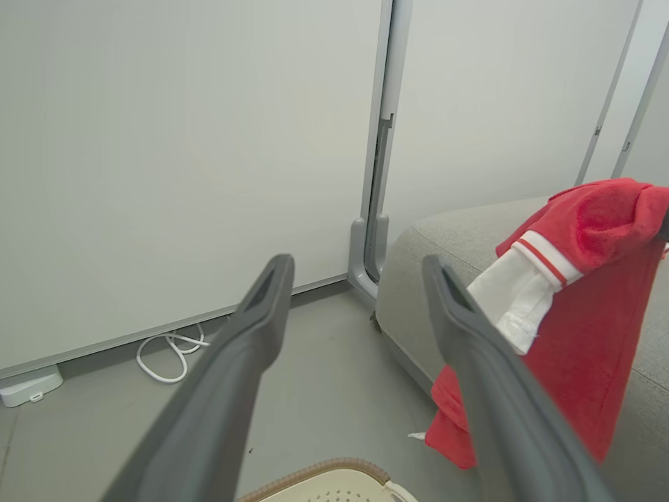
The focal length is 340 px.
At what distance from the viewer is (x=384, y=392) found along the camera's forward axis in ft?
2.28

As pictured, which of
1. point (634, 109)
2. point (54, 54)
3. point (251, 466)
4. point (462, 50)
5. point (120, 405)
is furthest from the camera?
point (634, 109)

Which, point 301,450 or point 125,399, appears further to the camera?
point 125,399

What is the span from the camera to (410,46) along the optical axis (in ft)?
2.38

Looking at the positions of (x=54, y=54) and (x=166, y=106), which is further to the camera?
(x=166, y=106)

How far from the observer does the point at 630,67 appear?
3.664ft

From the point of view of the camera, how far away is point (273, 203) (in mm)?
741

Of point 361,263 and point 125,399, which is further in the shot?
point 361,263

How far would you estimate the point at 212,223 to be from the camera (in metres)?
0.69

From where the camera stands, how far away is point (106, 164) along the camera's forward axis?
1.858ft

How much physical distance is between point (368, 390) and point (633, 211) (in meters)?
0.62

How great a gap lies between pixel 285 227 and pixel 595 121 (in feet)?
4.41

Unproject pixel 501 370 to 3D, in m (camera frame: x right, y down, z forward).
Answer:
(0.031, 0.023, 0.062)

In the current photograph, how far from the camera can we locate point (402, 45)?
717 mm

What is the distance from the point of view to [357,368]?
751mm

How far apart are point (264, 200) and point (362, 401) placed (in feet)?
1.49

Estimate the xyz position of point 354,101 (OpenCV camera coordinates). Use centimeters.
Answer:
(4.4, -32.5, 72.6)

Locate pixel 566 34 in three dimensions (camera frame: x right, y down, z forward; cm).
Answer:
(71.8, -67.3, 94.5)

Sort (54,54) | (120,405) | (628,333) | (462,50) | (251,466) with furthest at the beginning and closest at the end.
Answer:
(462,50) → (120,405) → (251,466) → (54,54) → (628,333)

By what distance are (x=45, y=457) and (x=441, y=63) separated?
42.74 inches

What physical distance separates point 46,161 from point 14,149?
1.49 inches

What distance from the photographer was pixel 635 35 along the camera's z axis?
1073mm

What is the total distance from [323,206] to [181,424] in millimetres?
759
